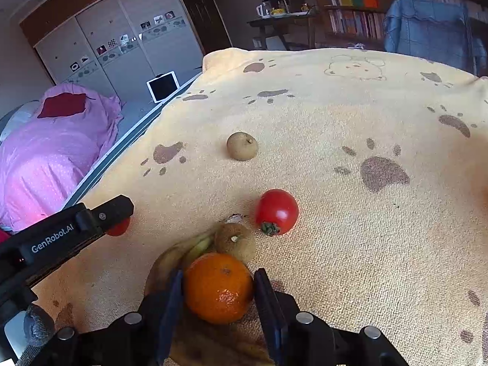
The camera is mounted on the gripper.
The banana located at <215, 353> is where the kiwi located at <242, 147> needs to go. Does it have to move closer to the camera or farther from the camera? Return JSON.
Answer: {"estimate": "closer"}
Is the tomato located at <276, 216> narrow enough to fit between fingers that open to 13 millimeters? Return JSON.
Answer: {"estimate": false}
What should the robot do to move the kiwi located at <242, 147> to where the tomato located at <276, 216> is? Give the distances along the camera's left/right, up/down and forward/back. I need it in mm. No need to be exact. Positive means right and up and forward. Return JSON.
Answer: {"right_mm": 13, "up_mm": -61, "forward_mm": -60}
In screen terms, is the tomato located at <276, 216> up or down from the banana located at <215, 353>? Return JSON.
Answer: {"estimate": "up"}
